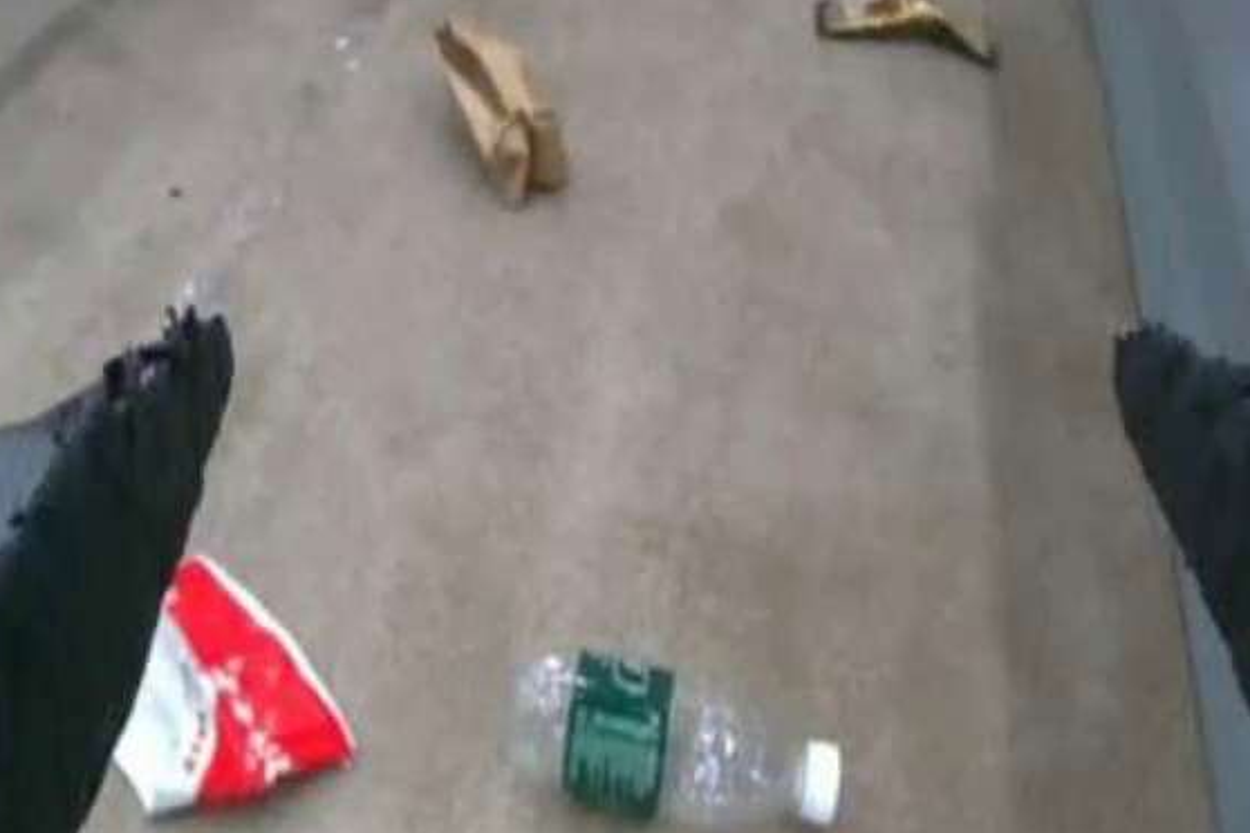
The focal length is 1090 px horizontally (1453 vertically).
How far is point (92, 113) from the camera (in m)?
1.07
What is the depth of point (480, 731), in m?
0.64
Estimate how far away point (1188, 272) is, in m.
0.76
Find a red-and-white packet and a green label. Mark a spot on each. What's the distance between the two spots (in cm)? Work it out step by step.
Red-and-white packet: at (231, 719), depth ≈ 59.9 cm
Green label: at (621, 702), depth ≈ 58.3 cm
Difference across the image ≈ 21.5 cm
Depth difference = 59.9 - 58.3 = 1.6 cm
Total distance = √(difference across the image² + depth difference²) = √(21.5² + 1.6²) = 21.6 cm
